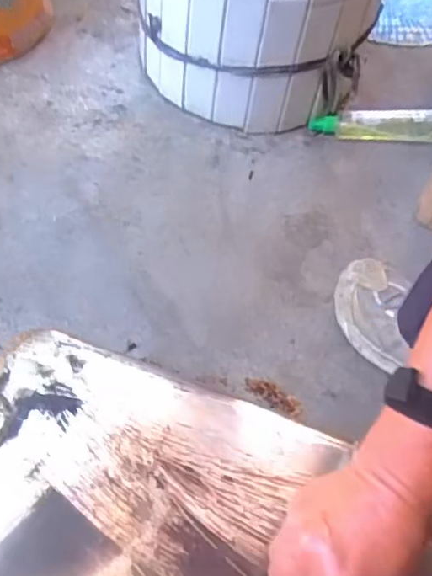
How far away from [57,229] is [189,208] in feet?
0.644

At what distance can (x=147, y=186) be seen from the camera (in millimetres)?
889

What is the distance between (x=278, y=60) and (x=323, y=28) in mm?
67

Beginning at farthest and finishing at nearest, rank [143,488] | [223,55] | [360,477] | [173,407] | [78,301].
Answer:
[223,55], [78,301], [173,407], [143,488], [360,477]

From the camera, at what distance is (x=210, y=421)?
0.504 metres

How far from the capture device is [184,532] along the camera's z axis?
0.444 meters

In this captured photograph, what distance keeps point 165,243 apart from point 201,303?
0.112 m

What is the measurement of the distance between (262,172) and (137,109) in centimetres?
24.1

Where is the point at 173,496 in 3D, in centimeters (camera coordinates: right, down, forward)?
(-3.7, 17.6, 46.1)

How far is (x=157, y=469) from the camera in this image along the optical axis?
47.3 centimetres

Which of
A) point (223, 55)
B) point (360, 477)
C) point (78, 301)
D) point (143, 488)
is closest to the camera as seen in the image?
point (360, 477)

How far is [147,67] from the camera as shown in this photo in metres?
0.989

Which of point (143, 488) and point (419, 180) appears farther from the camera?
point (419, 180)

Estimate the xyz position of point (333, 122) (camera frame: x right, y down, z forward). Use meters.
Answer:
(0.172, -0.244, 0.936)

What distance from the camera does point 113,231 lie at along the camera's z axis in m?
0.833

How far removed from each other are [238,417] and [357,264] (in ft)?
1.024

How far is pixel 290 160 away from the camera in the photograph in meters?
0.922

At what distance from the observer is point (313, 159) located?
92.3cm

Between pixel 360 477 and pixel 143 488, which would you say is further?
pixel 143 488

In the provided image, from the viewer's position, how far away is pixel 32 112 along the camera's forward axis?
0.960 metres

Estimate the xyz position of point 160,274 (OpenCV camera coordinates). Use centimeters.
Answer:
(-8.0, -1.5, 79.3)

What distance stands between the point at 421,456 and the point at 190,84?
70.3 cm
